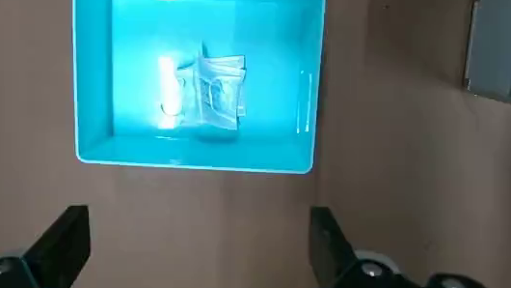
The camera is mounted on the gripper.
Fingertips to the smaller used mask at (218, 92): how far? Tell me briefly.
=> 16.7 inches in a straight line.
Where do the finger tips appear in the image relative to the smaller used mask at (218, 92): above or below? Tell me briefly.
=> The finger tips appear below the smaller used mask at (218, 92) in the image.
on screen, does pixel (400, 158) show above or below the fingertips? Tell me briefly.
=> In the picture, pixel (400, 158) is above the fingertips.
